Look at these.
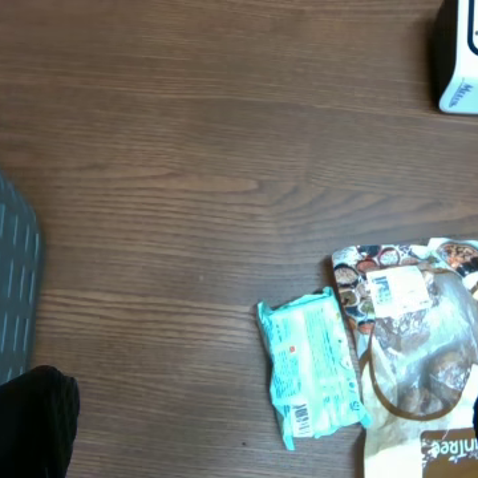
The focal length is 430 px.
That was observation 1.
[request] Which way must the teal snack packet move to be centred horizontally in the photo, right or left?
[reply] left
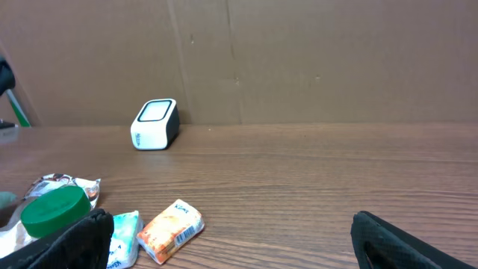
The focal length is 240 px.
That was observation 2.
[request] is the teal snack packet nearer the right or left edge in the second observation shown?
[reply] left
